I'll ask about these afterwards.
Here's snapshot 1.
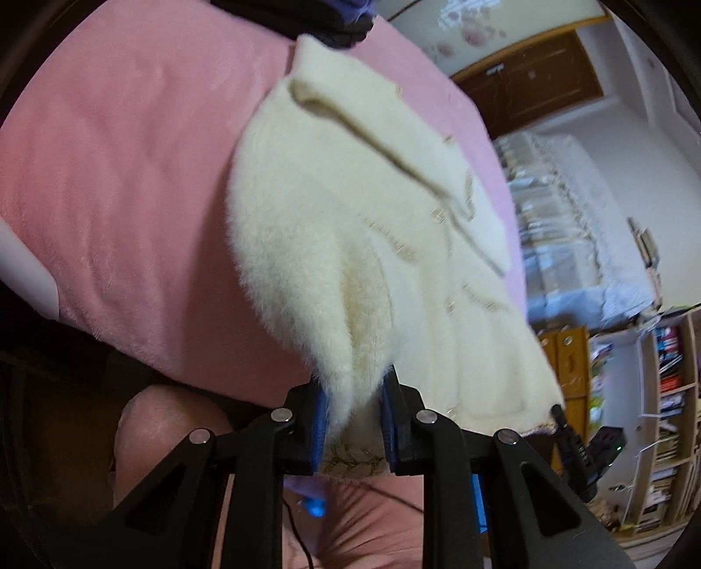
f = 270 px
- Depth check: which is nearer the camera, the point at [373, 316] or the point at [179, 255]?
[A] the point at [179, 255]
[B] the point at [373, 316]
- B
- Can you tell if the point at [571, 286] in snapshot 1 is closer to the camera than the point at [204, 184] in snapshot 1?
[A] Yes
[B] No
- B
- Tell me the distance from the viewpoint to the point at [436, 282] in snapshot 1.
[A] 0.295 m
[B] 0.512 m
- A
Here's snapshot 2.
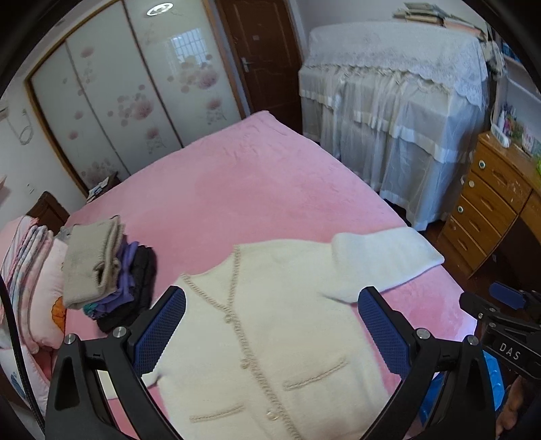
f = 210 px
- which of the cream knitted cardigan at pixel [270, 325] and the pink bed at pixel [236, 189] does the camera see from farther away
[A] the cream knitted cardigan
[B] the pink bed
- B
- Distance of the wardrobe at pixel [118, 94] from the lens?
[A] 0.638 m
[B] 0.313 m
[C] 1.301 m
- C
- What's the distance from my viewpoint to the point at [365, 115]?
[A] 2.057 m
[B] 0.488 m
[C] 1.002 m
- C
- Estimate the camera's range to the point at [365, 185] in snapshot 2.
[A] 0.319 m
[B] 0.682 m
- B
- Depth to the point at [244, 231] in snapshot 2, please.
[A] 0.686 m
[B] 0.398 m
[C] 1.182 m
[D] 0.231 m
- A
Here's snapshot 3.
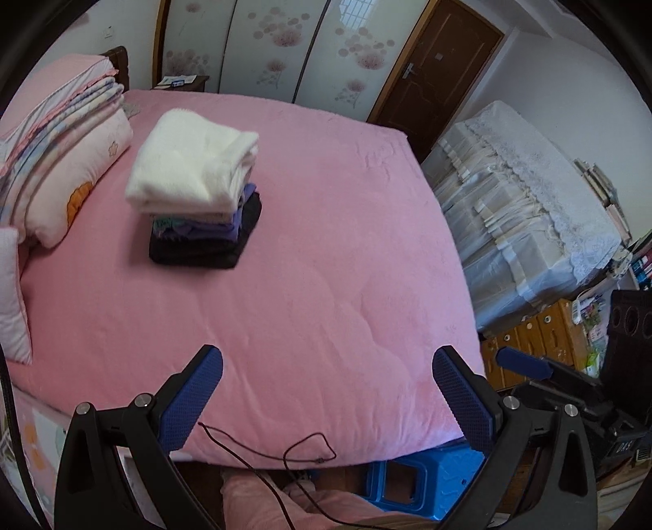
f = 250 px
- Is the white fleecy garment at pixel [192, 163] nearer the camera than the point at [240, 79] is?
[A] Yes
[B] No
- A
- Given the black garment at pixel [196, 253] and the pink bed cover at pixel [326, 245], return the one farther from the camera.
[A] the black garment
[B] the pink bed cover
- B
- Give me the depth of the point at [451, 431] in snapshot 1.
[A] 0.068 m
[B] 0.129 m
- A
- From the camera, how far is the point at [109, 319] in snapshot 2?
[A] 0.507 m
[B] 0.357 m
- A
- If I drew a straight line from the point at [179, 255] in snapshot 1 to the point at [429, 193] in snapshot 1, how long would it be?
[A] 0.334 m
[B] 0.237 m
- A
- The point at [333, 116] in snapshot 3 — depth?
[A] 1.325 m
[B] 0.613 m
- A
